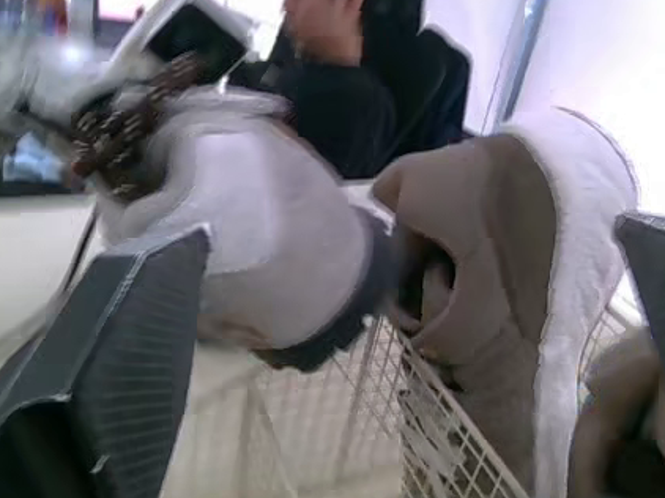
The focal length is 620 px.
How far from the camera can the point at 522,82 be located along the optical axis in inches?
45.48

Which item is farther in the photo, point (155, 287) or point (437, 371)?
point (437, 371)

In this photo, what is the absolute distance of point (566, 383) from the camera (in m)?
0.297

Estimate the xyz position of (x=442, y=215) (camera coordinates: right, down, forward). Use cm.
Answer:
(4.6, -1.5, 25.6)

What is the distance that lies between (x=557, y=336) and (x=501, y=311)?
38 mm

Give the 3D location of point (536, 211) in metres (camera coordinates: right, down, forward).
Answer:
(0.089, -0.016, 0.261)

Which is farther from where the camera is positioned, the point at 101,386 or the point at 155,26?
the point at 155,26

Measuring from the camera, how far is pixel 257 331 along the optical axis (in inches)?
9.52

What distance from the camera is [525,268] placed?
265 millimetres

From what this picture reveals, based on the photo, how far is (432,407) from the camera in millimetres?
314

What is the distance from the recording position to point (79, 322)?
70 millimetres

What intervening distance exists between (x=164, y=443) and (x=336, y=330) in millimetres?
185

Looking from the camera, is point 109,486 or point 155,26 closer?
point 109,486

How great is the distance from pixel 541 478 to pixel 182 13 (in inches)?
10.95

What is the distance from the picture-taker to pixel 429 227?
0.257 m

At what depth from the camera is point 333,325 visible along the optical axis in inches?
10.34

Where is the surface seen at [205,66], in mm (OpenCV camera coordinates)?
(-60, -87, 292)

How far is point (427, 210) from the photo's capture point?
257 millimetres

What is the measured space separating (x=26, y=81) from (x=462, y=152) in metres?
0.228

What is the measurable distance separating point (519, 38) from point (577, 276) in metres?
0.985

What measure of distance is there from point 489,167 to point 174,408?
0.680ft
